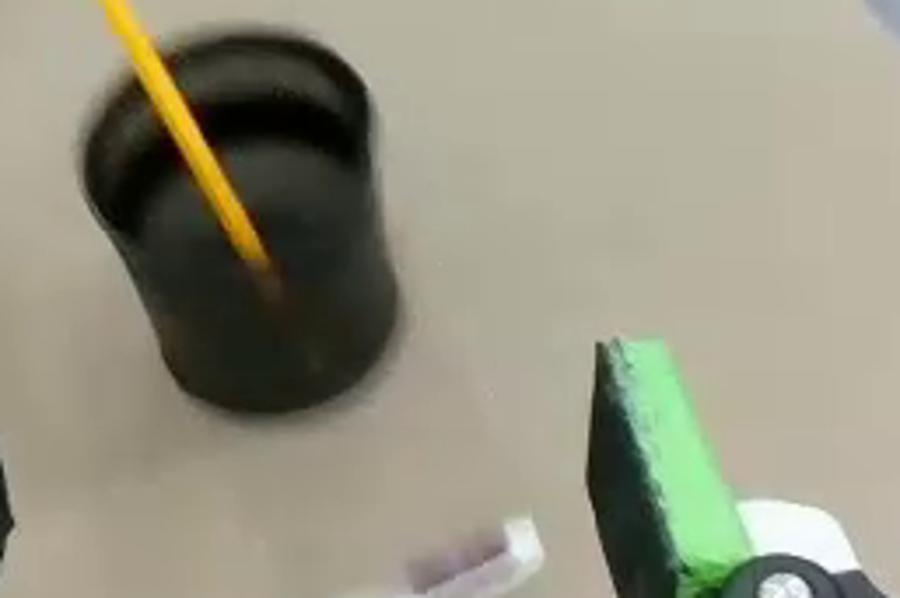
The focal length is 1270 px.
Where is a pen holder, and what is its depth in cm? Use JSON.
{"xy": [204, 312], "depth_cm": 33.9}
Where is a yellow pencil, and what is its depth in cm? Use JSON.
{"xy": [152, 75], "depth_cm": 32.8}
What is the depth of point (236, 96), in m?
0.376
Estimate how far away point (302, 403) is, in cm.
38.7
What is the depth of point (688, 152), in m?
0.430
